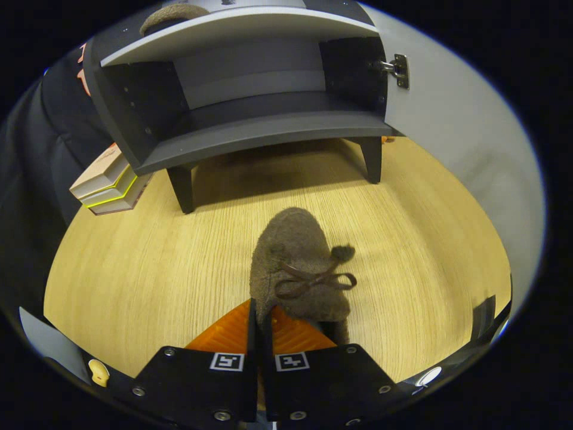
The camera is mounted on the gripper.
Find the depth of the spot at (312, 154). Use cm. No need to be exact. It's roughly 36cm from the lens.
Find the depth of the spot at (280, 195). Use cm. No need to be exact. It's roughly 28cm from the lens.
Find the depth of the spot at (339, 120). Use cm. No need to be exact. It's roughly 21cm from the lens.
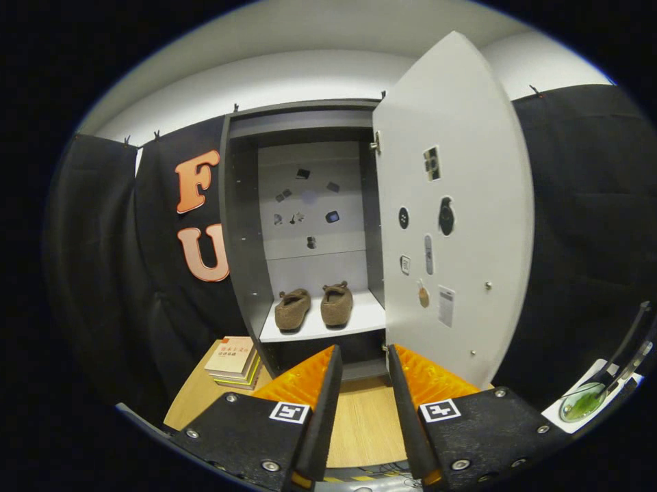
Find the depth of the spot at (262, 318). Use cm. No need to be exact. It's roughly 56cm from the lens.
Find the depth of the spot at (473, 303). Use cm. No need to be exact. It's roughly 18cm from the lens.
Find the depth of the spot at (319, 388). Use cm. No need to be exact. It's roughly 9cm from the lens.
